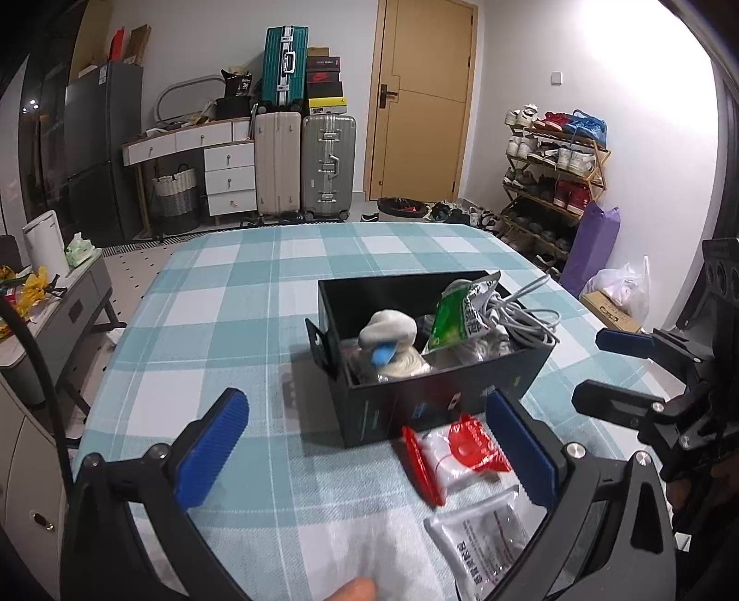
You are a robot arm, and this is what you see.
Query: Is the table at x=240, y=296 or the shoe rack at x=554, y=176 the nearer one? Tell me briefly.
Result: The table, by the look of it.
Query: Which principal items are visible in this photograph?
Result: The photograph shows a checked tablecloth, a dark box holding assorted items, packets, suitcases, a shoe rack and a door.
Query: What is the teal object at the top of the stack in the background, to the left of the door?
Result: A teal suitcase
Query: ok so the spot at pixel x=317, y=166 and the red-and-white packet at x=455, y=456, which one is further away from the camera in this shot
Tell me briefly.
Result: Looks like the spot at pixel x=317, y=166.
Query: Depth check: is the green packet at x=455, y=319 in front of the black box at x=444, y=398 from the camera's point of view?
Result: no
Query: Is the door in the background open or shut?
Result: Shut
